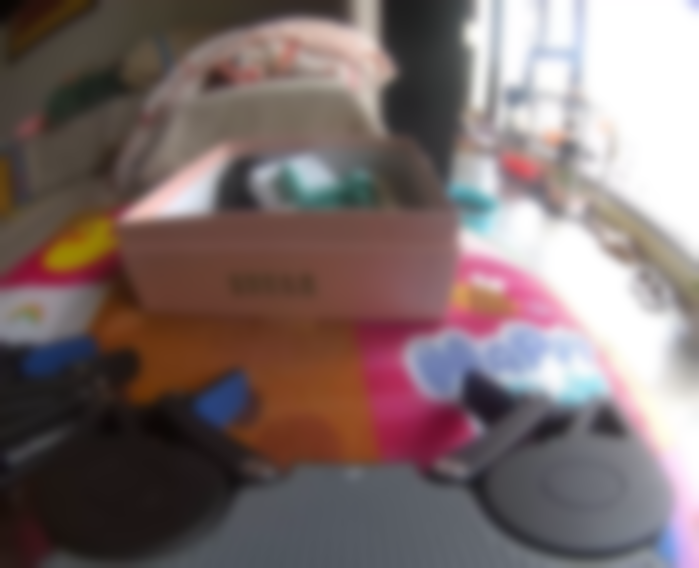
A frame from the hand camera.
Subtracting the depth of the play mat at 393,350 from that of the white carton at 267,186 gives 3.4in.
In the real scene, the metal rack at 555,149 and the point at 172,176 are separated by 82.7in, point to point.
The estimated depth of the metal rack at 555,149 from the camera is 63.8in.
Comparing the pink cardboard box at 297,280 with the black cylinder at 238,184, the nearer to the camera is the pink cardboard box.
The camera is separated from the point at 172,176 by 15.2in.
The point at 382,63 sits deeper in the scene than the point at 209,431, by 16.1in.
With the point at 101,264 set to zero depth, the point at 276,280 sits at -2.9in.
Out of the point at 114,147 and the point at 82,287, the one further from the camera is the point at 114,147.
